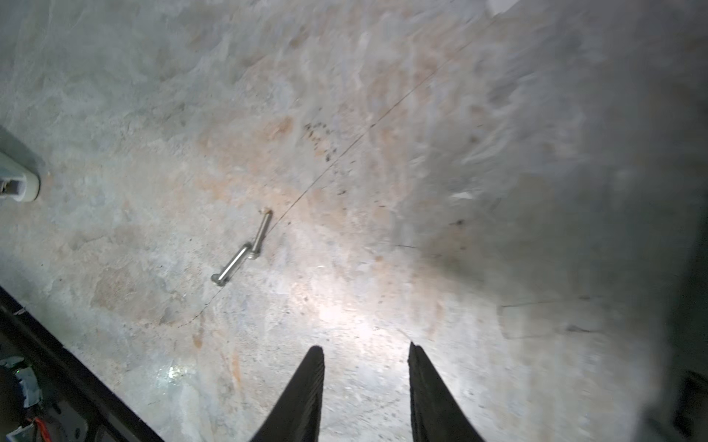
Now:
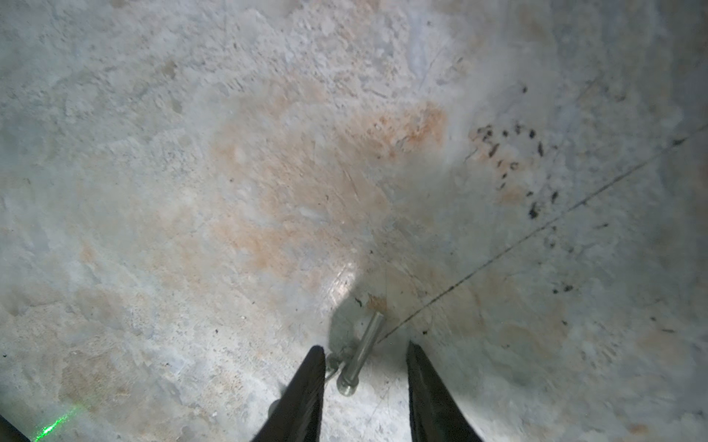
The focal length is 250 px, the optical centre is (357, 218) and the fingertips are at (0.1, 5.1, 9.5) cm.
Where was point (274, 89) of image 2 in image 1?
[226, 113]
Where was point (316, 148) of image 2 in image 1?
[243, 138]
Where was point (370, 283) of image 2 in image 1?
[265, 201]
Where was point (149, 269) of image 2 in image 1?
[159, 208]
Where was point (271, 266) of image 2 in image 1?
[220, 198]
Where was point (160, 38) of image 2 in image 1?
[179, 93]
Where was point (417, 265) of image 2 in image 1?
[284, 189]
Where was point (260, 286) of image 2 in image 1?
[214, 210]
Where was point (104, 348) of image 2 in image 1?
[125, 263]
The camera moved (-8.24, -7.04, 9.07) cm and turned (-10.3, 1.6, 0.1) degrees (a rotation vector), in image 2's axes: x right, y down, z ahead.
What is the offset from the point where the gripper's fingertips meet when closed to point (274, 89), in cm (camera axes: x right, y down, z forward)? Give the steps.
In image 1: (226, 113)
Lens distortion: small
With the camera's turn undone = (226, 113) rotated by (10.3, -1.6, -0.1) degrees = (203, 53)
Disparity in x = 203 − 274 = -71 px
Pixels from centre = 203 − 357 = -154 px
Depth = (focal length × move right − pixels from centre × move ahead) / disparity = (250 × (-8.24) − (-154) × 9.07) / (-71) = (-2060 − (-1396.78)) / (-71) = -663.22 / (-71) = 9.3 cm
Right of the camera ≈ -3.1 cm
Down from the camera ≈ -4.5 cm
From the fingertips = (right, down, depth) − fingertips = (-3.1, -4.5, 9.3) − (0.1, 5.1, 9.5) = (-3.2, -9.6, -0.2) cm
Between the fingers? no
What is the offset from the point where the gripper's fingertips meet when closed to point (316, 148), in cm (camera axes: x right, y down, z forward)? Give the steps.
In image 1: (243, 138)
Lens distortion: small
With the camera's turn undone = (243, 138) rotated by (10.3, -1.6, -0.1) degrees = (225, 83)
Disparity in x = 225 − 316 = -91 px
Pixels from centre = 225 − 357 = -132 px
Depth = (focal length × move right − pixels from centre × move ahead) / disparity = (250 × (-8.24) − (-132) × 9.07) / (-91) = (-2060 − (-1197.24)) / (-91) = -862.76 / (-91) = 9.5 cm
Right of the camera ≈ -1.5 cm
Down from the camera ≈ -2.5 cm
From the fingertips = (right, down, depth) − fingertips = (-1.5, -2.5, 9.5) − (0.1, 5.1, 9.5) = (-1.6, -7.6, 0.0) cm
Between the fingers? no
